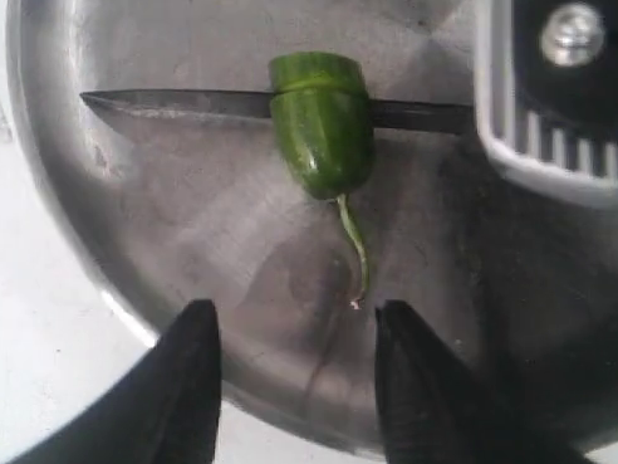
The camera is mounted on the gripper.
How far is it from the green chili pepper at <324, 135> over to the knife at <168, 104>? around 6.0 cm
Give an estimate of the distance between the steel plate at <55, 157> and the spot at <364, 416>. around 11.2 cm
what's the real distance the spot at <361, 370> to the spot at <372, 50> around 10.1 cm
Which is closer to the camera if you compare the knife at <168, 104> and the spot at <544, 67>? the spot at <544, 67>
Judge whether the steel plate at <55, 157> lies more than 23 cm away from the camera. nope
